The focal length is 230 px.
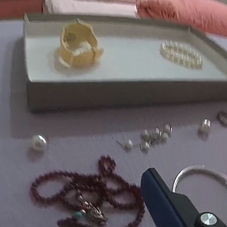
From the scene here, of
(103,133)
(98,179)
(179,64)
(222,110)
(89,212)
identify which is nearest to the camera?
(89,212)

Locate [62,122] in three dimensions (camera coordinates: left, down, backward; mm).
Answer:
(47, 8, -210)

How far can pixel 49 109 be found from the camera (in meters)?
0.214

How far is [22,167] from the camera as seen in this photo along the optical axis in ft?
0.535

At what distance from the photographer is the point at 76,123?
212mm

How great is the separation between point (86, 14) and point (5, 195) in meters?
0.320

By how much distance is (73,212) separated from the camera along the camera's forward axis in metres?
0.145

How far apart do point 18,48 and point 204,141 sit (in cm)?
27.0

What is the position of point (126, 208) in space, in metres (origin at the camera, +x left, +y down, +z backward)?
(-0.011, 0.066, -0.155)

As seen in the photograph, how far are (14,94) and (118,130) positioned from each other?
11.4 centimetres

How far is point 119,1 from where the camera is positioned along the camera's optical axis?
1754mm

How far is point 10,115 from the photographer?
20.2 cm

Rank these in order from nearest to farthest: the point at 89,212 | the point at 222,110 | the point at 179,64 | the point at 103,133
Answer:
the point at 89,212, the point at 103,133, the point at 222,110, the point at 179,64

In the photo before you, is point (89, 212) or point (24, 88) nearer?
point (89, 212)

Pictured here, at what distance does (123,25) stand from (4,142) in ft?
1.010

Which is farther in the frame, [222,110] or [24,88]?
[222,110]

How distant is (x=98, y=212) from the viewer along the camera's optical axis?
0.146 metres

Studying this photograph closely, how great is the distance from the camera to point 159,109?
25.4 cm

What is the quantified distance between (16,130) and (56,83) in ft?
0.179

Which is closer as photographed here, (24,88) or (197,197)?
(197,197)

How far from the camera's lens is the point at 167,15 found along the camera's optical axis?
127.8 cm

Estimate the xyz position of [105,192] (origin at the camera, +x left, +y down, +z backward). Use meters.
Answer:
(0.004, 0.056, -0.159)

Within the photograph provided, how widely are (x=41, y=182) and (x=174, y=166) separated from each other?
0.367ft
